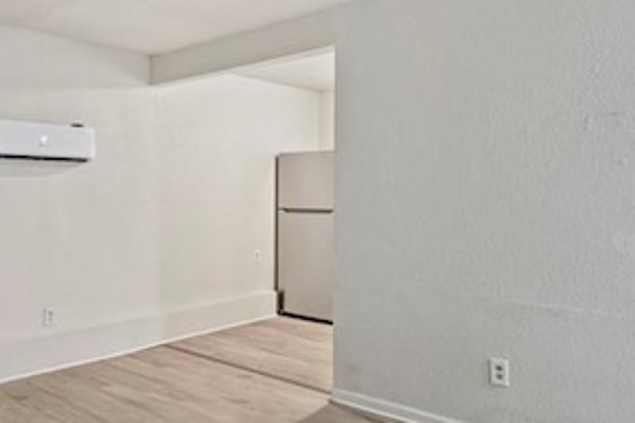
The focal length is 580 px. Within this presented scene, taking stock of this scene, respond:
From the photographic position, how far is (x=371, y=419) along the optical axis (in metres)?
3.36

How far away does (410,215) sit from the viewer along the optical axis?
335 cm

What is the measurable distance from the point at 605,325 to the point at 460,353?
69 cm

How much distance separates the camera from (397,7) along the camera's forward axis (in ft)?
11.0

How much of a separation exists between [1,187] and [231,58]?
184 centimetres

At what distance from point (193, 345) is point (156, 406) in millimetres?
1440

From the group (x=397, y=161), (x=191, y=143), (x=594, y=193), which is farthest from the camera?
(x=191, y=143)

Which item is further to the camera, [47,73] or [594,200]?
[47,73]

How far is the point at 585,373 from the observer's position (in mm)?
2879

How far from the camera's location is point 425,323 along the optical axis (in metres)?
3.31

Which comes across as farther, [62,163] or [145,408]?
[62,163]

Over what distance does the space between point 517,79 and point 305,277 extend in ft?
11.4

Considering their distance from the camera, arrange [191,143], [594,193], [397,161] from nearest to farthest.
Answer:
1. [594,193]
2. [397,161]
3. [191,143]

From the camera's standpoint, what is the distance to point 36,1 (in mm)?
3198

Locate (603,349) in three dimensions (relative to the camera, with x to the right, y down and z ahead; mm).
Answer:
(1206, 597, 2835)

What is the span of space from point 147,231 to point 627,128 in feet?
11.0

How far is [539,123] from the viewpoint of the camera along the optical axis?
2.97m

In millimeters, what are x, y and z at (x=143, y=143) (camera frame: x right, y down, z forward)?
(-1456, -559, 4599)

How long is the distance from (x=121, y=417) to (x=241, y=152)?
3.07 metres

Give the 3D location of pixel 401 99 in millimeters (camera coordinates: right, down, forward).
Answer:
(434, -628, 3360)

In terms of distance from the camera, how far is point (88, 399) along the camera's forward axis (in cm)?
338

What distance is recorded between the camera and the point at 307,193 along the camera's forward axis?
6025 millimetres

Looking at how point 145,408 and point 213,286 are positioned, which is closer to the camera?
point 145,408
